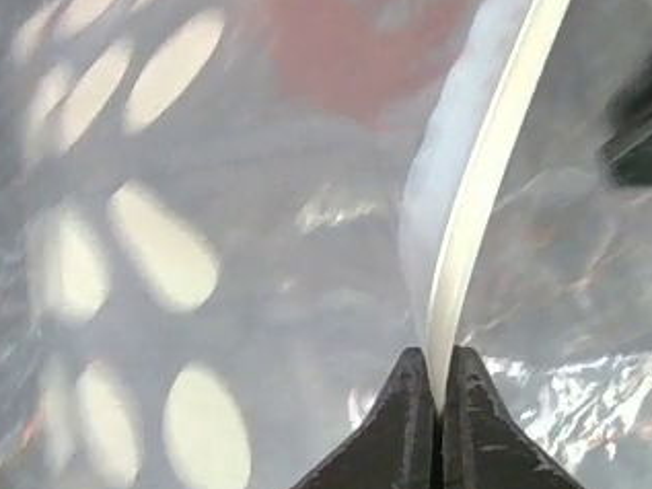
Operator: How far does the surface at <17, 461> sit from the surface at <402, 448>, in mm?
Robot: about 332 mm
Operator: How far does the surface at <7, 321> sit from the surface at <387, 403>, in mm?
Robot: about 315 mm
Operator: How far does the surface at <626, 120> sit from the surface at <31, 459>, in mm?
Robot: about 301 mm
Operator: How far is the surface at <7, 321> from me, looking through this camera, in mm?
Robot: about 398 mm
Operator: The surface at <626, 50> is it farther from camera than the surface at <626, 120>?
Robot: yep
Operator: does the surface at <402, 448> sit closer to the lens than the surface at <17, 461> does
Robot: yep
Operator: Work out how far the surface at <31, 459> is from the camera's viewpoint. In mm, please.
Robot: about 394 mm
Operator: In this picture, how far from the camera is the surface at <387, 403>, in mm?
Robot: about 117 mm
